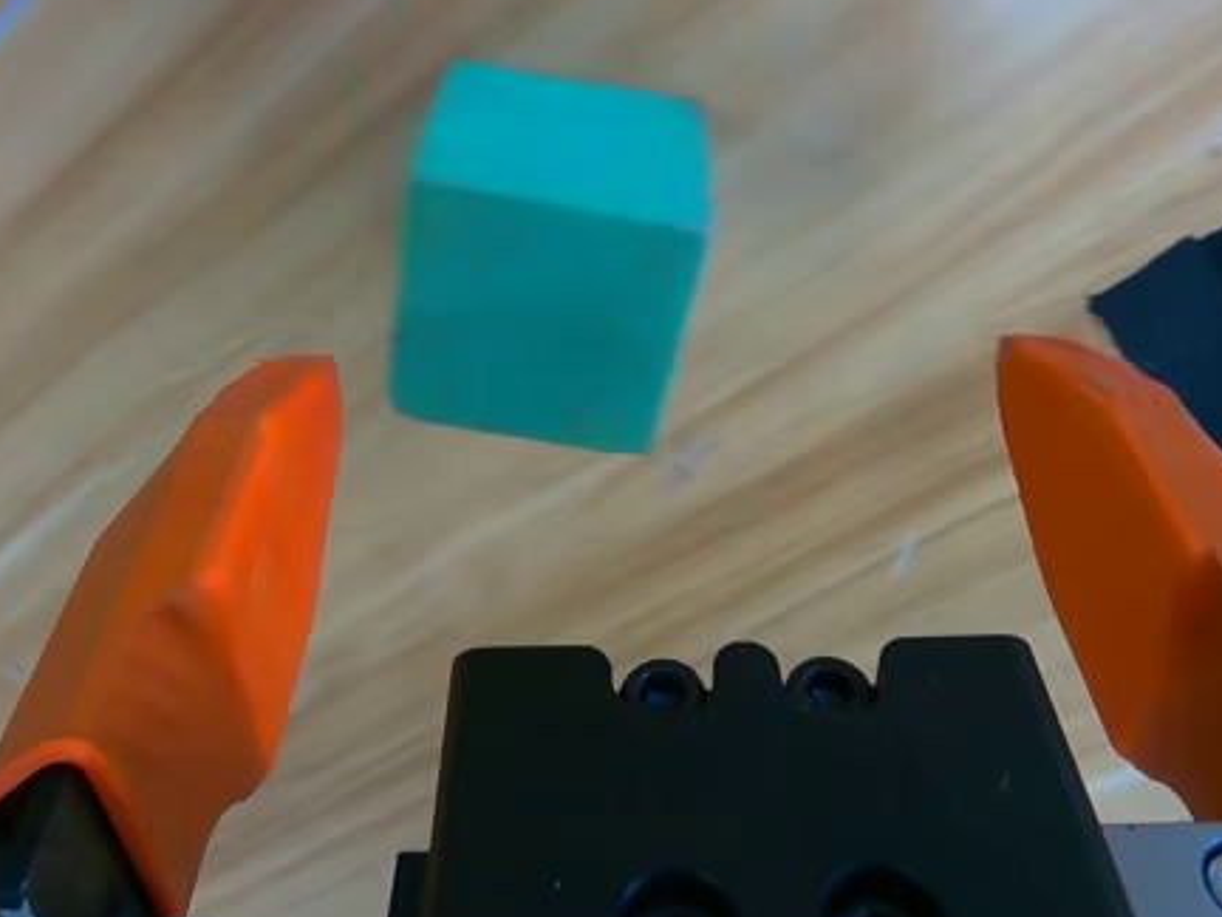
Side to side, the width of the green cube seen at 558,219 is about 3.9cm.
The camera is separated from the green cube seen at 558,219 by 14.4cm.
